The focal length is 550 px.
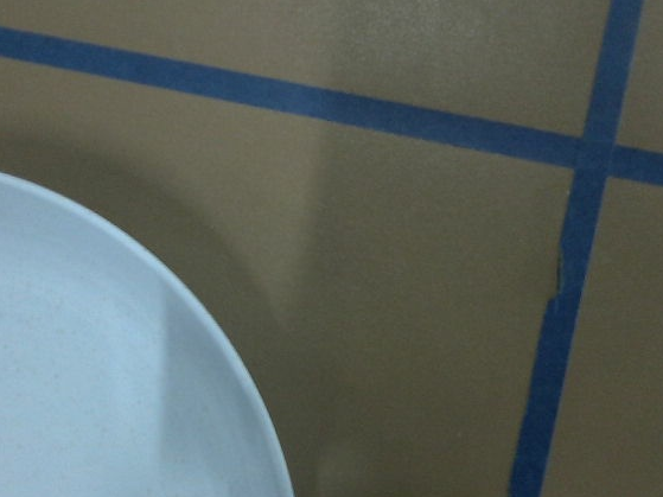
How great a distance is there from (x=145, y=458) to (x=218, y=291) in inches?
2.20

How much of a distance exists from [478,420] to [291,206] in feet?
0.29

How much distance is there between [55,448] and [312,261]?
10.0cm

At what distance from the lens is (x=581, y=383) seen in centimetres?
17.0

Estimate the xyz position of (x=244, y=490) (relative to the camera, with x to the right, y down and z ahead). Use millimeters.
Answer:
(-25, 70, 157)

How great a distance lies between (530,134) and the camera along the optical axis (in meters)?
0.17

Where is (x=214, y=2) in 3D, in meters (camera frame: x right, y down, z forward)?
(-0.038, -0.080, 0.177)

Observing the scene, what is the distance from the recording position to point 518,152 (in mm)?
173

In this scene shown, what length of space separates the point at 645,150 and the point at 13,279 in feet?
0.66

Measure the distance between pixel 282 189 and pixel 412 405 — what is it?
0.08 metres

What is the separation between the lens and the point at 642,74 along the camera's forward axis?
17.2 cm

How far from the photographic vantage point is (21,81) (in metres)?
0.18

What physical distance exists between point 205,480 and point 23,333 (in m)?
0.07

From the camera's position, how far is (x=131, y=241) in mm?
151

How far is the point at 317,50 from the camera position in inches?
6.92

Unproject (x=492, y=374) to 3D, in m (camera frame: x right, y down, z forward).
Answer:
(0.050, 0.039, 0.171)

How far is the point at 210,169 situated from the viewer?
0.18 m

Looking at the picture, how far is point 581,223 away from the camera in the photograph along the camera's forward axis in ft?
0.56
